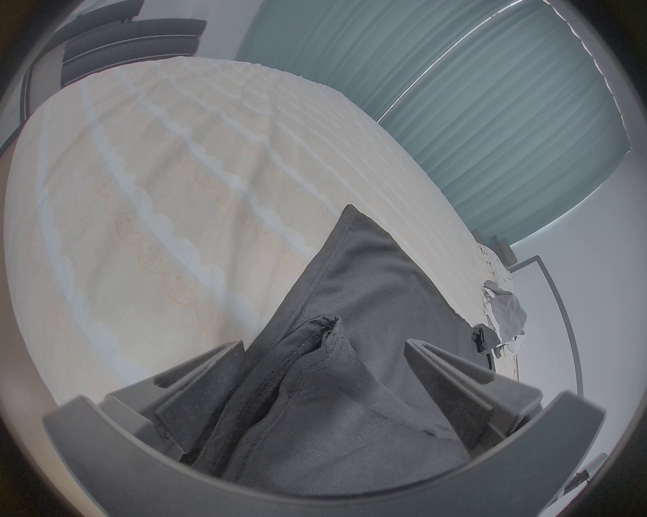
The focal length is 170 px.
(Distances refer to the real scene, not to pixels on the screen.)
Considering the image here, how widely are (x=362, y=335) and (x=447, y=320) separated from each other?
208mm

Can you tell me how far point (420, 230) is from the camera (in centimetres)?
36.4

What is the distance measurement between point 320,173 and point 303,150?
0.05 meters

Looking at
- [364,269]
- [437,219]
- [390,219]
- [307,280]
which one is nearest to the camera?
[307,280]

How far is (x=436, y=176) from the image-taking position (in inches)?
49.24

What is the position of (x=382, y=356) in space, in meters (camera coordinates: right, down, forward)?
(0.059, 0.097, 0.154)

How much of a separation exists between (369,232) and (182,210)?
0.20 m

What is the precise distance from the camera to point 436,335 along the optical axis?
8.62 inches

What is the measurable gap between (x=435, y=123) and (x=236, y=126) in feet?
5.04

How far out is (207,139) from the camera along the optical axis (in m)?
0.15

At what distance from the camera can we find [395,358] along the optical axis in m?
0.16

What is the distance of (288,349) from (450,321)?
0.978ft

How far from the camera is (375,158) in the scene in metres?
0.43

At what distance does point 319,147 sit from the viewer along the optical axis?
271mm

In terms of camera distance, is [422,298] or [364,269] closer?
[364,269]

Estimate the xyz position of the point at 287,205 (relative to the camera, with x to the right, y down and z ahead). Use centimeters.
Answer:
(-3.6, -5.4, 17.1)

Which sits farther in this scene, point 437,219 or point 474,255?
point 474,255

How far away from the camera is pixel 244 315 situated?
0.350ft

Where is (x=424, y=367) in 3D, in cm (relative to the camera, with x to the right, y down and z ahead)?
(5.1, 5.4, 7.1)

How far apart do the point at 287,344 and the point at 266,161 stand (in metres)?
0.19

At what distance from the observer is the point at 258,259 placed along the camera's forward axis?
13.0 cm

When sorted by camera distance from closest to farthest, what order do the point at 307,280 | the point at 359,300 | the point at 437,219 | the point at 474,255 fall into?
the point at 307,280, the point at 359,300, the point at 437,219, the point at 474,255
